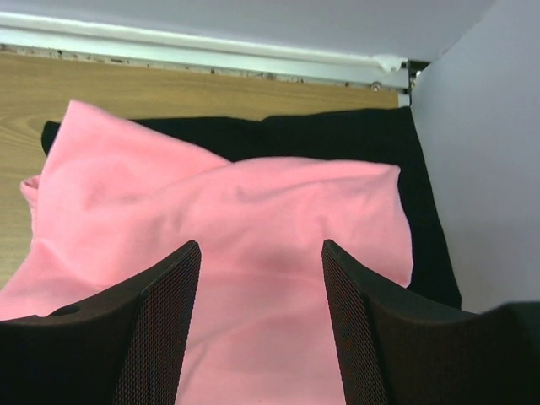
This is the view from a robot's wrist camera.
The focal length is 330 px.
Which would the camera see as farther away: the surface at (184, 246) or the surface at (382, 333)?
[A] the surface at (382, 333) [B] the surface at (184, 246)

B

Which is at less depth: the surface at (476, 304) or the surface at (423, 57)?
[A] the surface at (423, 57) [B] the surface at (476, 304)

B

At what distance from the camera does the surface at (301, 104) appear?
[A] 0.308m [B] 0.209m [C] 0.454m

A

